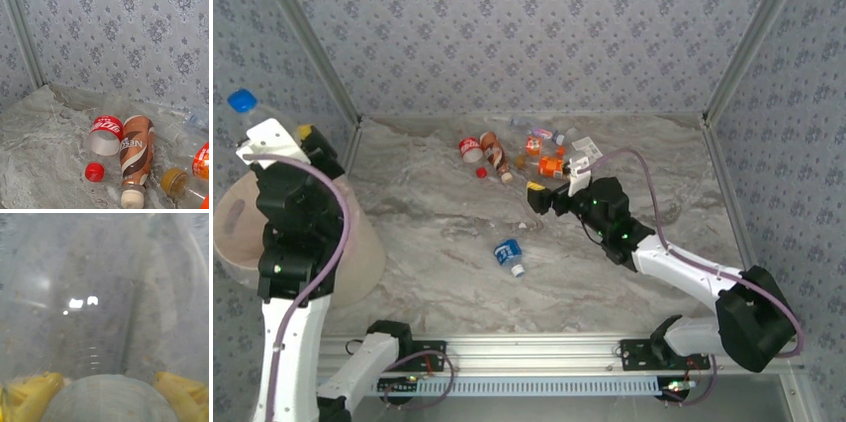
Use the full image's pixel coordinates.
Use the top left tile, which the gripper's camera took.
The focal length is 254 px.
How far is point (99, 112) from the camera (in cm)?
60.8
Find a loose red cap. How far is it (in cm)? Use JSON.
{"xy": [94, 172], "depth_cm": 39.5}
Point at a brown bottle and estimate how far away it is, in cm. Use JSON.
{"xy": [135, 151], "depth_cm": 39.7}
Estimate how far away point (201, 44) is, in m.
0.474
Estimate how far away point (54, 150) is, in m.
0.524
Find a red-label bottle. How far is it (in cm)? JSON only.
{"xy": [106, 135], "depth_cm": 44.9}
